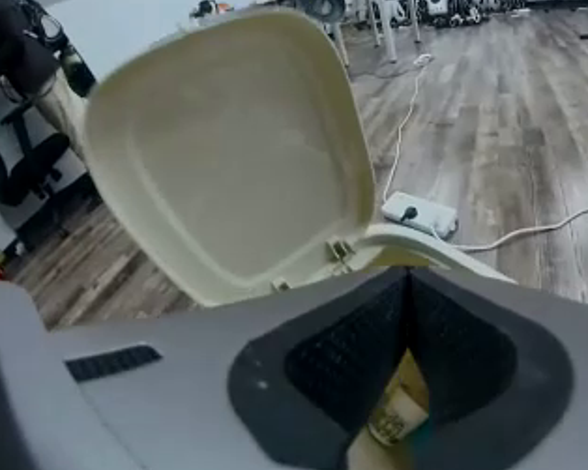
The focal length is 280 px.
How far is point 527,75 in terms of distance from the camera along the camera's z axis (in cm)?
105.3

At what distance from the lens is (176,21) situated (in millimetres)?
2346

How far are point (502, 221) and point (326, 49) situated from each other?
0.728 meters

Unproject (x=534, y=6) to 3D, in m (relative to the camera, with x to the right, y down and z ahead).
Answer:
(3.413, -3.247, 2.175)

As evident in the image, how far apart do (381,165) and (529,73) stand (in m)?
1.175

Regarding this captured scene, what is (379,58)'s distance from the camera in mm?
2179

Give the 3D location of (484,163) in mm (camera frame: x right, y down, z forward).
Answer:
(647, -214, 812)

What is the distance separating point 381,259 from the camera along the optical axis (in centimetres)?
30.9

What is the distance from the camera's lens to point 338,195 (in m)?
0.279

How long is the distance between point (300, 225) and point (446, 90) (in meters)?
1.518

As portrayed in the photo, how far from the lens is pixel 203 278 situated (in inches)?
9.81

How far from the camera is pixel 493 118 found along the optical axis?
94.2 cm

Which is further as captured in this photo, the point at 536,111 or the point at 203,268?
the point at 536,111

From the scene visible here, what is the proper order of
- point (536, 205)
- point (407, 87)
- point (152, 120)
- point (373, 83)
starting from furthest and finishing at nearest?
point (373, 83) > point (407, 87) > point (536, 205) > point (152, 120)

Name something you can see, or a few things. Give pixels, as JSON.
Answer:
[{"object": "small labelled scrap", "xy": [396, 412]}]

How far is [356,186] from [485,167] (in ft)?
2.598

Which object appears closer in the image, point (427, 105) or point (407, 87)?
point (427, 105)

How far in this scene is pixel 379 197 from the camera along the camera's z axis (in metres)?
0.923
